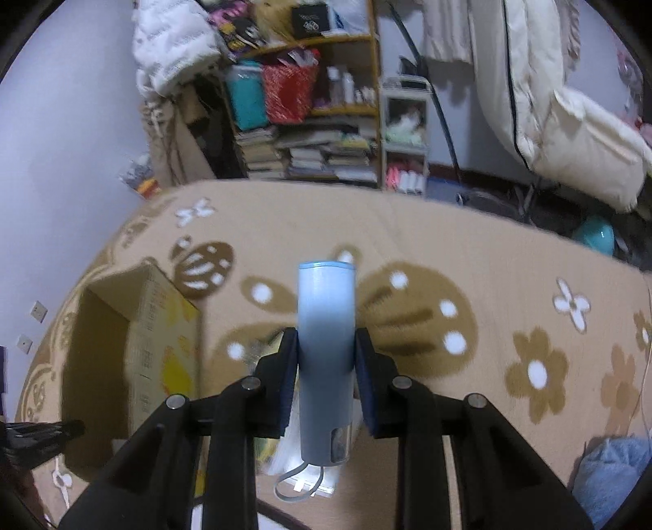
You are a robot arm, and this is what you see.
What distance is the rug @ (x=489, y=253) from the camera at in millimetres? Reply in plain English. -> Measured from the camera, the rug @ (x=489, y=253) is 320mm away.
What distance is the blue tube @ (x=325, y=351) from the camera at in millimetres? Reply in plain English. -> Measured from the camera, the blue tube @ (x=325, y=351) is 107mm away.
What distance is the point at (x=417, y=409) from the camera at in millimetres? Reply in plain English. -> Measured from the camera, the point at (x=417, y=409) is 62mm away.
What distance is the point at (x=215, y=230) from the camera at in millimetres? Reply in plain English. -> Measured from the camera, the point at (x=215, y=230) is 412mm away.
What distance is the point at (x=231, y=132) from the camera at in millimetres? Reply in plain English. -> Measured from the camera, the point at (x=231, y=132) is 1055mm away.
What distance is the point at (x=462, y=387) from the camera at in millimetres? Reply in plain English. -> Measured from the camera, the point at (x=462, y=387) is 213mm away.
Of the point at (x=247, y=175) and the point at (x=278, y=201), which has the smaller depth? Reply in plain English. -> Between the point at (x=247, y=175) and the point at (x=278, y=201), the one more in the foreground is the point at (x=278, y=201).
